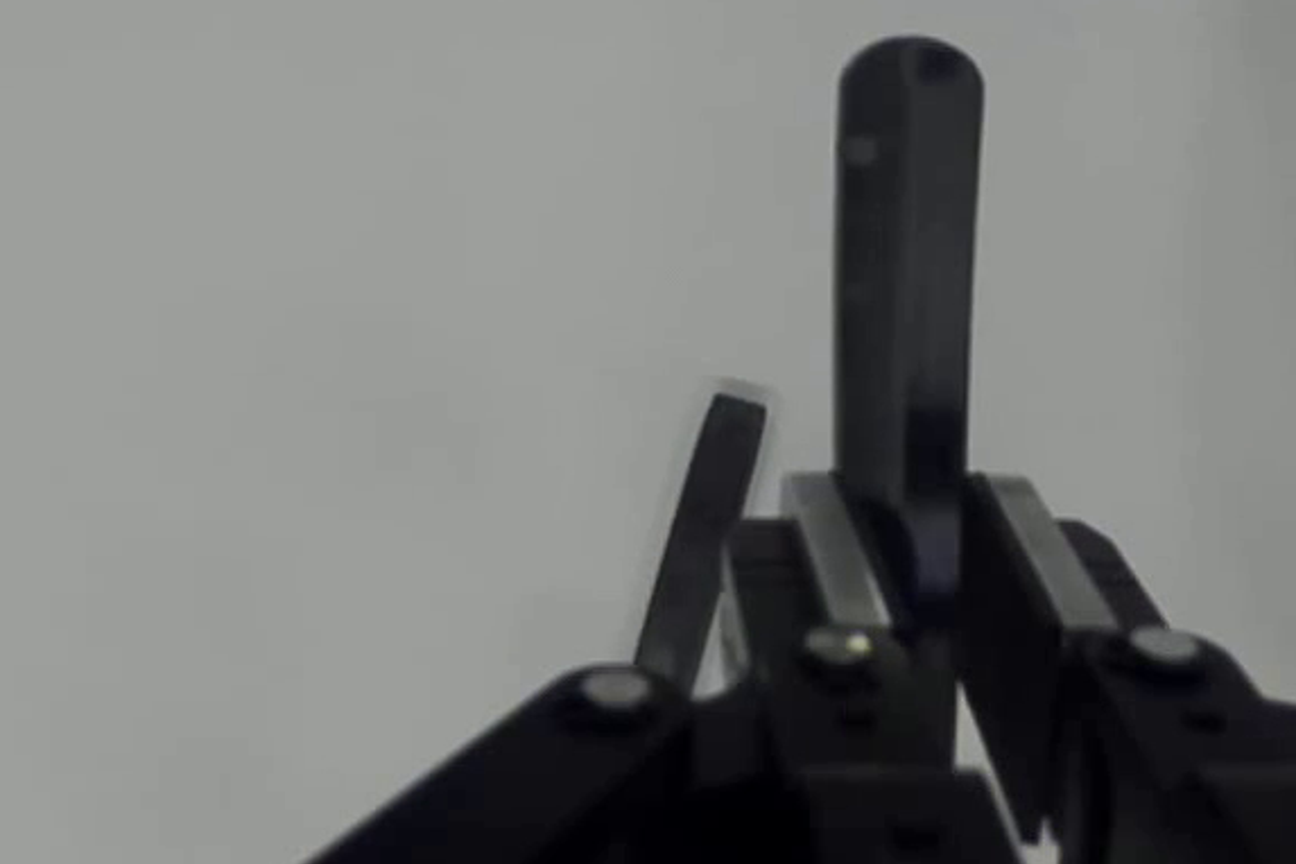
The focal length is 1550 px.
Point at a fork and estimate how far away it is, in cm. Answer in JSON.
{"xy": [908, 236], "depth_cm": 16.5}
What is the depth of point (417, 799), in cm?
10.7
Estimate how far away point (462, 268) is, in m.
0.273
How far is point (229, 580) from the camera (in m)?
0.280
